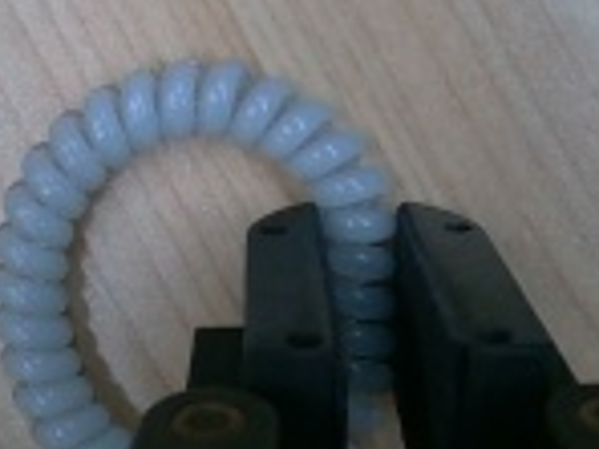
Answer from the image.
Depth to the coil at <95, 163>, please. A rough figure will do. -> 0.09 metres, roughly.
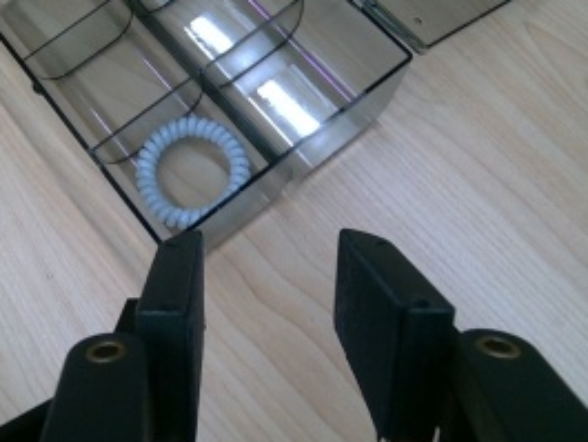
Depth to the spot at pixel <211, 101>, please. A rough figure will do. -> 0.23 metres, roughly.
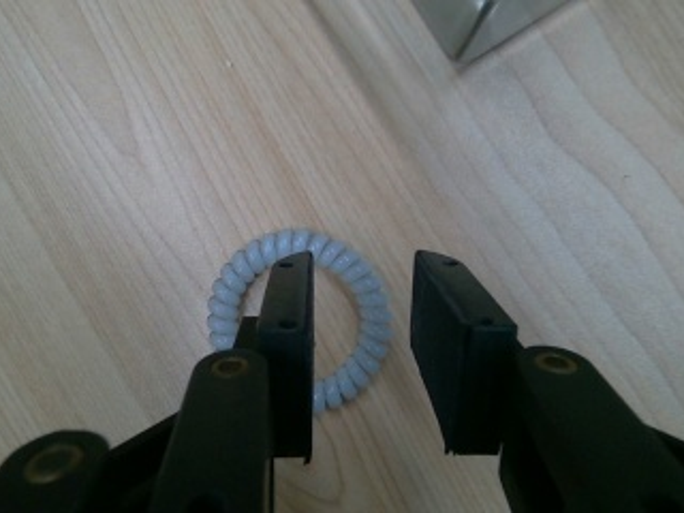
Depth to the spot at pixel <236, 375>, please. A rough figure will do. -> 0.07 metres, roughly.
